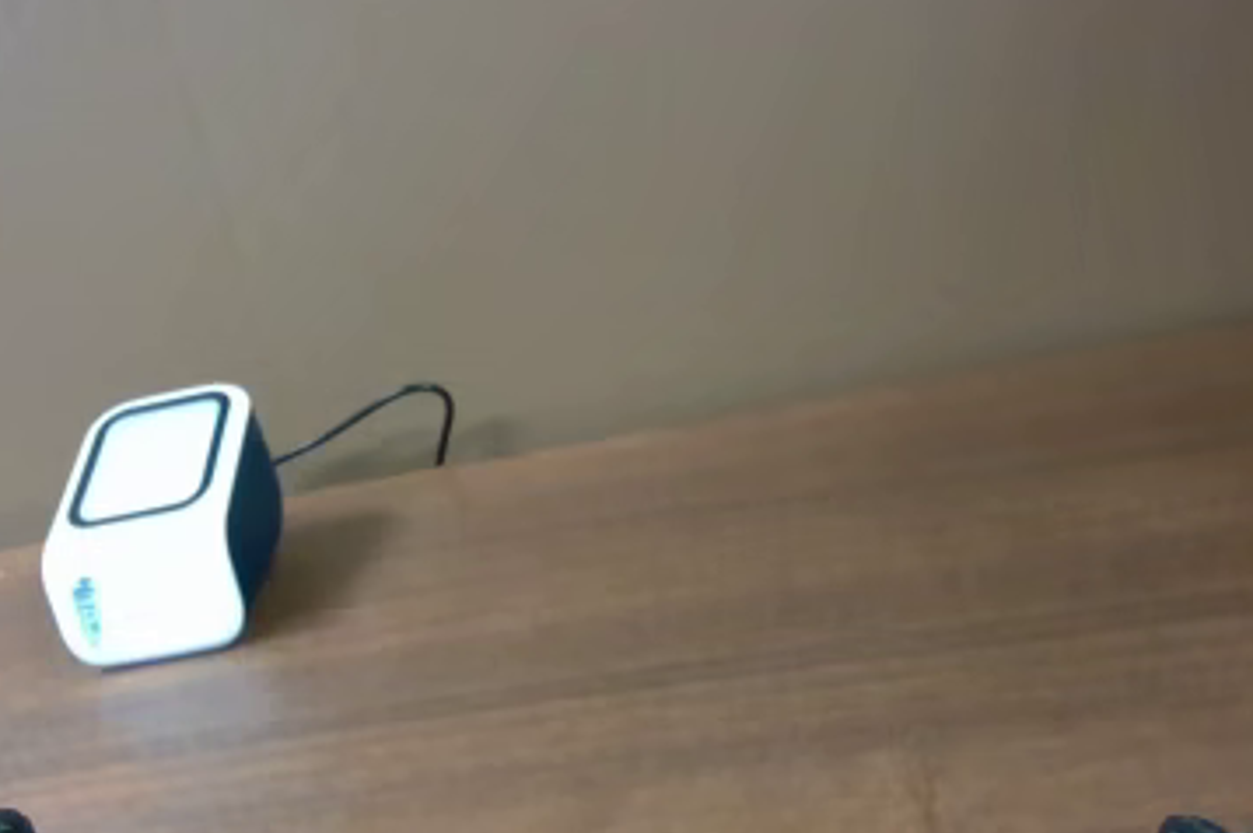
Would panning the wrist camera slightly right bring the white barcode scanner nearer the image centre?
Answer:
No.
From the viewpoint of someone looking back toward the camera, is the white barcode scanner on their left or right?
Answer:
Right.
